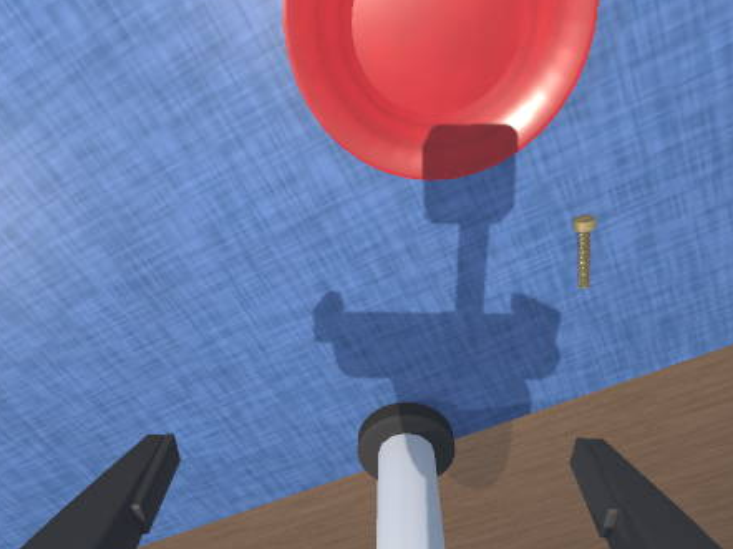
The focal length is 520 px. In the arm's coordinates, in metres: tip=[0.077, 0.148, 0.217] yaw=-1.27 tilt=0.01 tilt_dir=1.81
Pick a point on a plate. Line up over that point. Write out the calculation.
Plate: pixel (438, 32)
Spot straight below the gripper: (381, 170)
Gap right in the picture: about 0.034 m
Gap up in the picture: about 0.087 m
Picture right, in the arm's axes = (cos(yaw), sin(yaw)) = (cos(-1.27), sin(-1.27)) = (0.296, -0.955)
Picture up, in the arm's axes = (-sin(yaw), cos(yaw)) = (0.955, 0.296)
Move = gap right * picture right + gap up * picture up = 0.034 * (0.296, -0.955) + 0.087 * (0.955, 0.296) = (0.093, -0.007) m
New position = tip + move = (0.077, 0.148) + (0.093, -0.007) = (0.170, 0.141) m
Distance to move = sqrt(0.093^2 + (-0.007)^2) = 0.093 m
Lined up before moving (within 0.02 m)? 0.093 >= 0.02, so no
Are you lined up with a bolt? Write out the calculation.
Bolt: pixel (584, 247)
Spot straight below the gripper: (381, 170)
Gap right in the picture: about 0.150 m
Gap up in the picture: about -0.052 m
Picture right, in the arm's axes = (cos(yaw), sin(yaw)) = (cos(-1.27), sin(-1.27)) = (0.296, -0.955)
Picture up, in the arm's axes = (-sin(yaw), cos(yaw)) = (0.955, 0.296)
Move = gap right * picture right + gap up * picture up = 0.150 * (0.296, -0.955) + (-0.052) * (0.955, 0.296) = (-0.005, -0.159) m
New position = tip + move = (0.077, 0.148) + (-0.005, -0.159) = (0.072, -0.011) m
Distance to move = sqrt((-0.005)^2 + (-0.159)^2) = 0.159 m
Lined up (within 0.02 m)? 0.159 >= 0.02, so no
